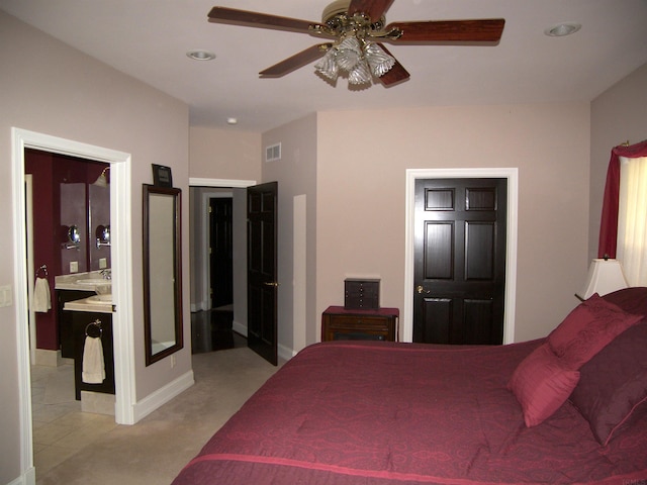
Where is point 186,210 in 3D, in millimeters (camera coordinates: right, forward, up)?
(-1331, 4227, 309)

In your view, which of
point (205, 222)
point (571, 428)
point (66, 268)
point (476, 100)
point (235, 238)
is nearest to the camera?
point (571, 428)

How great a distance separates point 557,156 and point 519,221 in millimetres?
699

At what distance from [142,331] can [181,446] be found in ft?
3.30

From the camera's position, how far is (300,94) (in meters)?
3.86

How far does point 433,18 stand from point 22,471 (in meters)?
3.51

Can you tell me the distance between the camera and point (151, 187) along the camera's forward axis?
3.60 meters

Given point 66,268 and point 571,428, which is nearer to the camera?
point 571,428

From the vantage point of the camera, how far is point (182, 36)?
8.83 ft

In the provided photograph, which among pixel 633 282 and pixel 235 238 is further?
pixel 235 238

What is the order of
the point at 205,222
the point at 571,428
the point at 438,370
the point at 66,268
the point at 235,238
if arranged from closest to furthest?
the point at 571,428 < the point at 438,370 < the point at 66,268 < the point at 235,238 < the point at 205,222

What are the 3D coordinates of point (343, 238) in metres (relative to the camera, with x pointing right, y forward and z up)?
(0.20, 4.45, 0.04)

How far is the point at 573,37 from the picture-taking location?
2.66 meters

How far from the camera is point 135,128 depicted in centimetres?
350

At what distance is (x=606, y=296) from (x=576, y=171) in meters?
2.03

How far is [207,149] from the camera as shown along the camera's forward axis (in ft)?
16.9

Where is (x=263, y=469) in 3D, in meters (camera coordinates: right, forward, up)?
(-0.20, 1.42, -0.74)

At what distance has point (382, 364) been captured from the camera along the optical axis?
2.39 m

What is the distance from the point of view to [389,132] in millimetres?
4332

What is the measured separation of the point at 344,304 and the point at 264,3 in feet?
9.23

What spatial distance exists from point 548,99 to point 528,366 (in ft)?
9.64

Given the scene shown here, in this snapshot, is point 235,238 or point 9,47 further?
point 235,238

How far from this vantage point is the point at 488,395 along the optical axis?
6.45 ft
